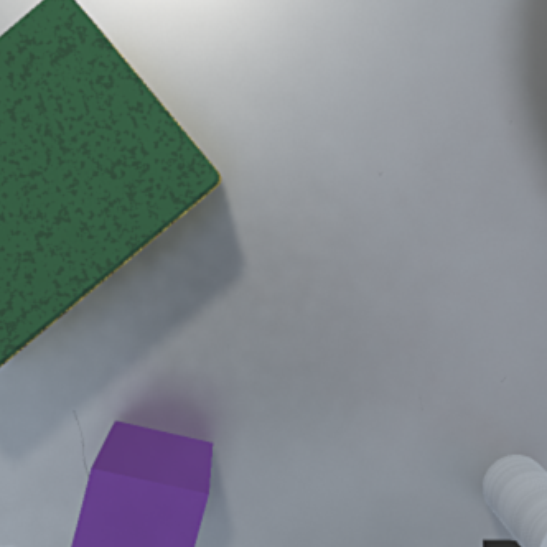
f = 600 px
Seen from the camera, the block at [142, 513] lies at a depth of 16.4cm.
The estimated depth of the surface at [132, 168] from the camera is 14.6cm.
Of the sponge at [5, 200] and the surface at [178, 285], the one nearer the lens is the sponge at [5, 200].
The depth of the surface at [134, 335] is 19.0cm.
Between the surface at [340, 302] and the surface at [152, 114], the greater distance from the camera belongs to the surface at [340, 302].
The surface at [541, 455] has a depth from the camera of 20.5cm.
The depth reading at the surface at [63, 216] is 14.7cm.
